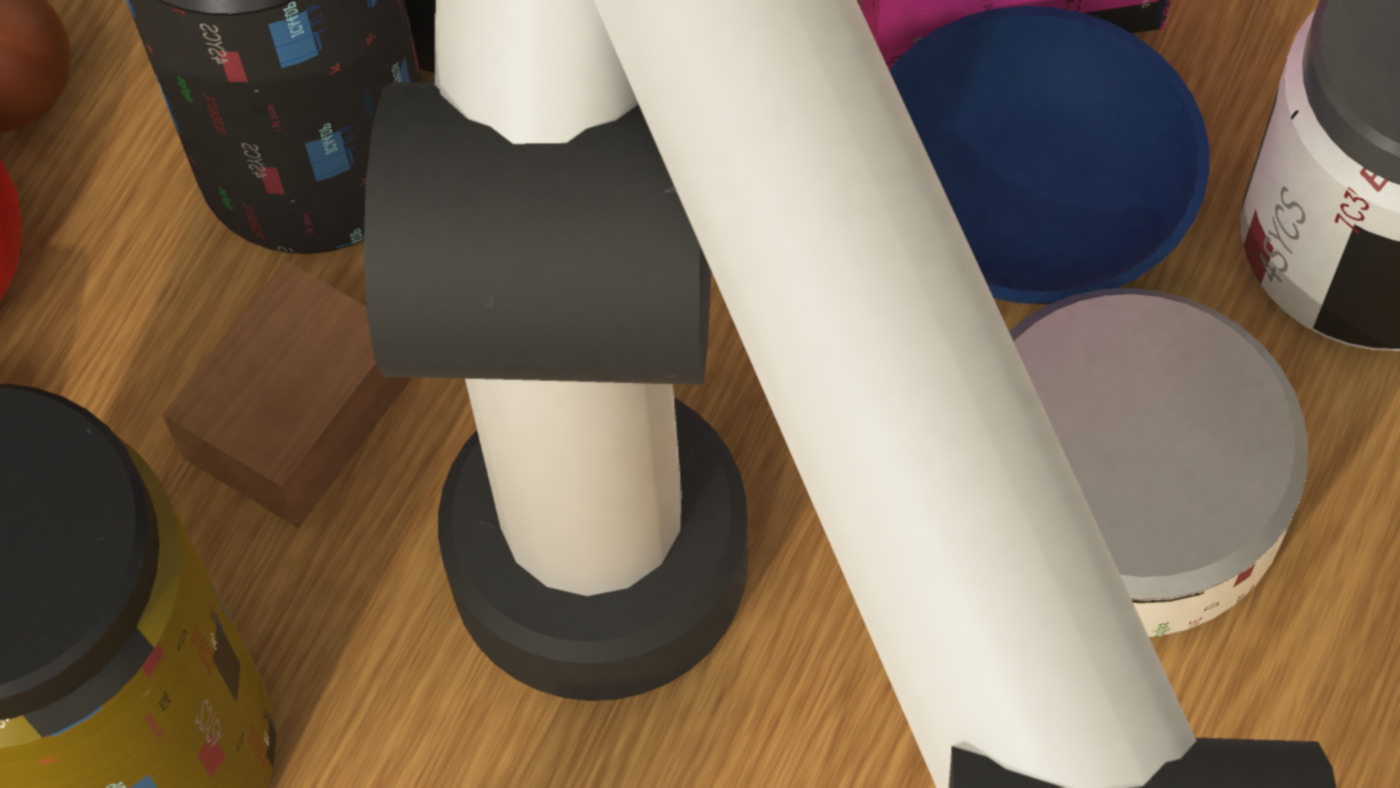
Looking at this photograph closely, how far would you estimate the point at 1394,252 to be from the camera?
2.093 feet

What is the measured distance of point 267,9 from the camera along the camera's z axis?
0.605 metres

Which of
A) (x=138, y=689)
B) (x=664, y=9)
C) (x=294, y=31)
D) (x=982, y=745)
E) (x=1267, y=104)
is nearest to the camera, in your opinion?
(x=982, y=745)

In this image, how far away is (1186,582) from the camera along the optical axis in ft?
2.054

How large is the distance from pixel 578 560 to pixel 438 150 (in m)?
0.146

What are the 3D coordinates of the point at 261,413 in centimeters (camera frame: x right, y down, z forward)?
(-11.1, 0.5, 66.0)

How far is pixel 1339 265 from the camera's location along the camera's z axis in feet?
2.144

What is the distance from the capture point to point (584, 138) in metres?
0.490

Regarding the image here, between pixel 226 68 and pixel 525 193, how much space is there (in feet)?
0.544

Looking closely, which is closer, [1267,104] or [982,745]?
[982,745]

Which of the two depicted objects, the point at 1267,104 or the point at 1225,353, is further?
the point at 1267,104

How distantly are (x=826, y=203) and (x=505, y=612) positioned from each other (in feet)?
0.678

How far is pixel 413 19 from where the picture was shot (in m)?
0.713

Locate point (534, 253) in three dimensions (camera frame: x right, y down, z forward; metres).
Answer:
(-0.031, -0.026, 0.485)

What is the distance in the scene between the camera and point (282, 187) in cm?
67.4

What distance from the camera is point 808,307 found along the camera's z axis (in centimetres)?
44.9

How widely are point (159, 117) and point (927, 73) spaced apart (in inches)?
8.45

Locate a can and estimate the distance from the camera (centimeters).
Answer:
(1171, 443), 64.0 centimeters
